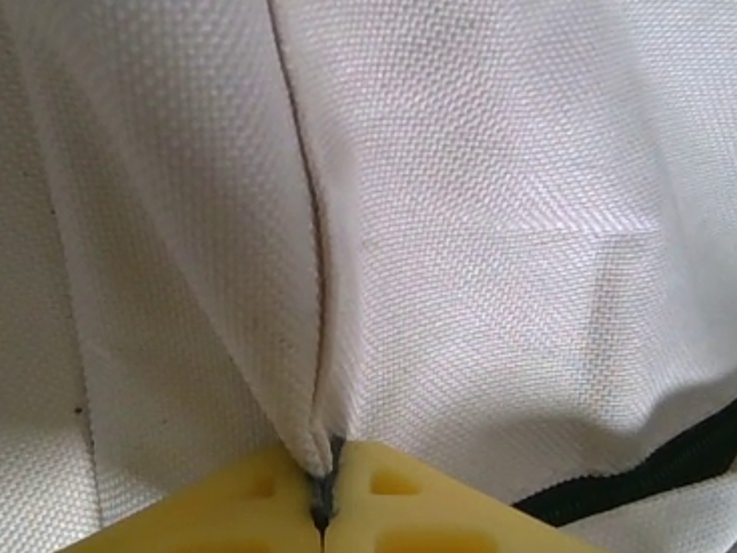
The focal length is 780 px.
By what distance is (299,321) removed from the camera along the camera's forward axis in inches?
3.24

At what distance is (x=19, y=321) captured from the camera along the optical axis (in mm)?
90

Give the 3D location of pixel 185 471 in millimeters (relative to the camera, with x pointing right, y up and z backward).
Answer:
(-22, -24, -96)

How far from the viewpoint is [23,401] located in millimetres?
92

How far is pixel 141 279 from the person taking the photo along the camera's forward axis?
8.8 cm

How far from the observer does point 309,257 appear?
8.2 cm

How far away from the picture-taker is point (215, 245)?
7.7 centimetres

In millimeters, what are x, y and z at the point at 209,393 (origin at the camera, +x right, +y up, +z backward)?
(-19, -14, -91)

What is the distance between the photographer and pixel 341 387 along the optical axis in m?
0.088

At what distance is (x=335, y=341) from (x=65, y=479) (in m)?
0.040

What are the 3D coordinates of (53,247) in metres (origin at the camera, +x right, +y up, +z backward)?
(-0.037, 0.003, -0.088)

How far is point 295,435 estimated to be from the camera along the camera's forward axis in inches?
3.38

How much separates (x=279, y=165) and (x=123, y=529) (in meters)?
0.037

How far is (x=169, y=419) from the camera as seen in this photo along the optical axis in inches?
3.69

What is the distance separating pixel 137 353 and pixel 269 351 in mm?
19

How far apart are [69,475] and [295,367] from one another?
0.117 feet
